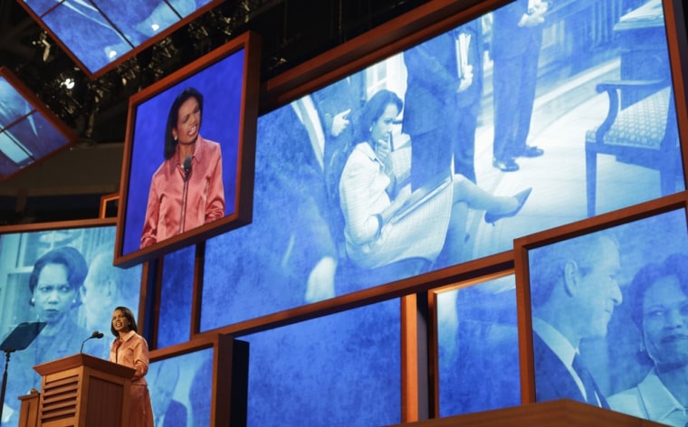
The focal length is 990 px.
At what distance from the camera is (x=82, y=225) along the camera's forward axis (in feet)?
36.1

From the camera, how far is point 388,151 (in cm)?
762

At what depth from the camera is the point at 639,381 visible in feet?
17.8

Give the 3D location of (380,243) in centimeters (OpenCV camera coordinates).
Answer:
(28, 23, 743)

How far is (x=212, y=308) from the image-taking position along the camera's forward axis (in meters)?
8.69

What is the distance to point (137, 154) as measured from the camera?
9.42 meters

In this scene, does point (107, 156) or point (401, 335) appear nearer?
point (401, 335)

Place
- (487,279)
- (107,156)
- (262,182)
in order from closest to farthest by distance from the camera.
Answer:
(487,279) < (262,182) < (107,156)

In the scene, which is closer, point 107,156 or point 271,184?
point 271,184

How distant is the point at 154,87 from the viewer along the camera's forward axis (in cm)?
949

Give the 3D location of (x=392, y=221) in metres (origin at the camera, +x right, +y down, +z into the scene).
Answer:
(0.36, 0.06, 7.42)

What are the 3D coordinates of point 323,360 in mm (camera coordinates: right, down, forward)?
(-168, 1210, 8141)

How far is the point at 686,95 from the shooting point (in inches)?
233

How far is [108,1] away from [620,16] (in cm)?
477

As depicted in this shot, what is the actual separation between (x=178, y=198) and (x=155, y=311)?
143 cm

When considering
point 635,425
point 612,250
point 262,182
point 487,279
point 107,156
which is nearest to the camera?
point 635,425

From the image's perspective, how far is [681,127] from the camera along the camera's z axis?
19.2 ft

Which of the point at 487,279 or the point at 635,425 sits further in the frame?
the point at 487,279

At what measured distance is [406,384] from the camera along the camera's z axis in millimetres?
7672

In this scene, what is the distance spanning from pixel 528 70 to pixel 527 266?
1519 millimetres

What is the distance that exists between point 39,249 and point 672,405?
7720mm

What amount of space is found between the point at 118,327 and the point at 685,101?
13.8ft

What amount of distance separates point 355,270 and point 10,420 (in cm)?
472
